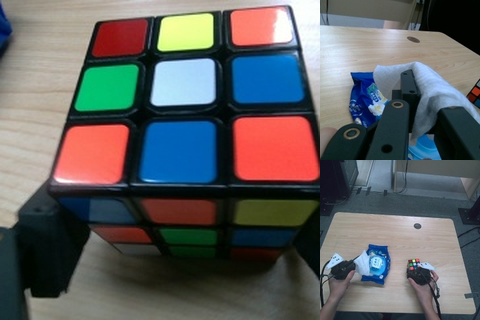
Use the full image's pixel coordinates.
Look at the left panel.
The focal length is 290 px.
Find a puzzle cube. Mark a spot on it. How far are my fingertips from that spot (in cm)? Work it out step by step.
Where the fingertips would meet: at (184, 182), depth ≈ 11.2 cm
Puzzle cube: at (187, 133), depth ≈ 5.6 cm
Ahead = object depth − fingertip depth = 5.6 − 11.2 = -5.6 cm
Right of the fingertips ≈ -0.4 cm
Down from the fingertips ≈ -1.3 cm
Straight-line distance = √(ahead² + right² + down²) = √((-5.6)² + (-0.4)² + (-1.3)²) = 5.8 cm
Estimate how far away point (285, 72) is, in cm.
6.0
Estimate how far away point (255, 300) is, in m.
0.091
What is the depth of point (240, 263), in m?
0.097
